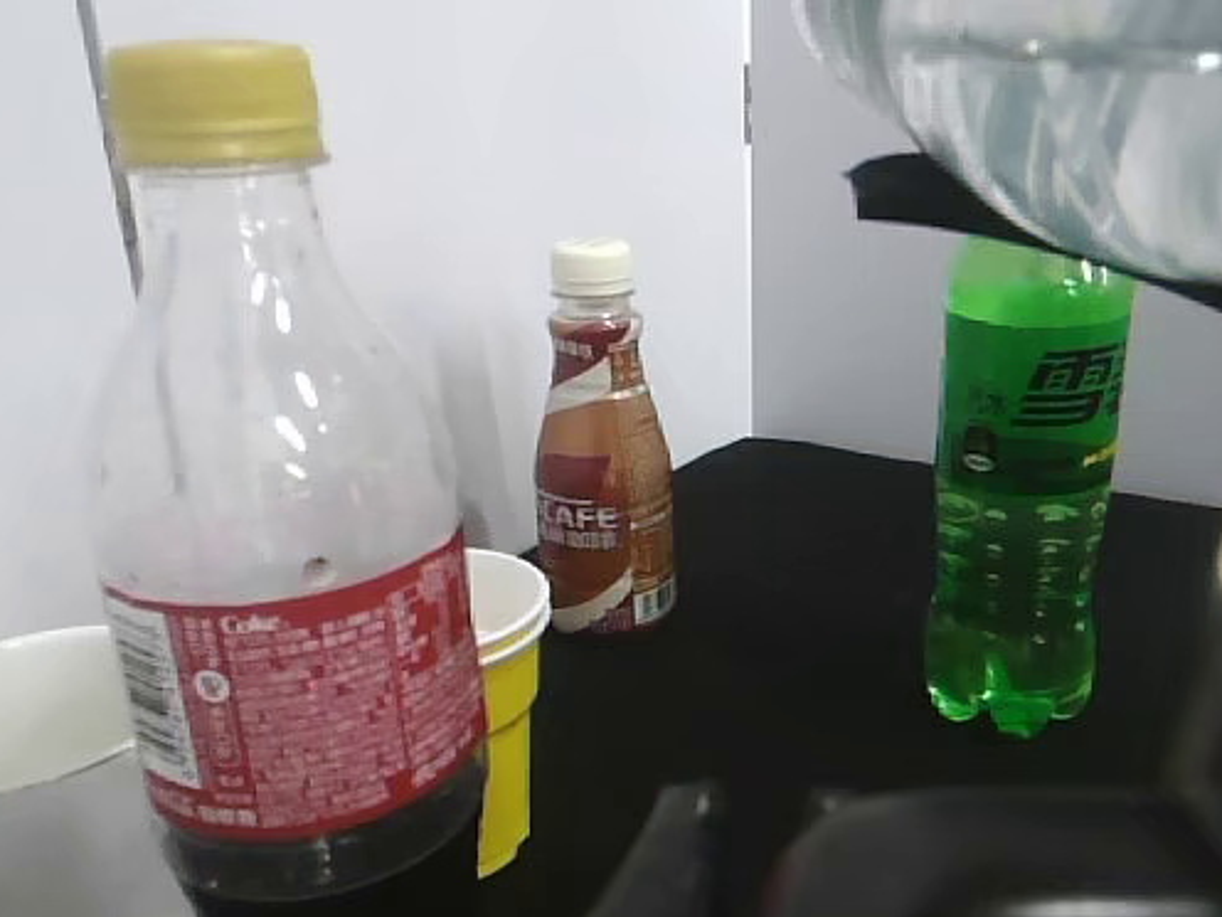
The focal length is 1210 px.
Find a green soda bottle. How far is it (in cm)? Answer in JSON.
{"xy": [1028, 494], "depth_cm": 37.8}
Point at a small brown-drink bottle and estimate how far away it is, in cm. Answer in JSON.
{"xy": [604, 481], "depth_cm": 48.3}
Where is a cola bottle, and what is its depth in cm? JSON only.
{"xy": [291, 619], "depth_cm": 19.6}
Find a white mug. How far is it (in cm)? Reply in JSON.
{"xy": [43, 841], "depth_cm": 27.5}
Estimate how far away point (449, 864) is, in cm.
23.3
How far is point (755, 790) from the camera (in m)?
0.41
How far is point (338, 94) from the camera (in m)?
0.46
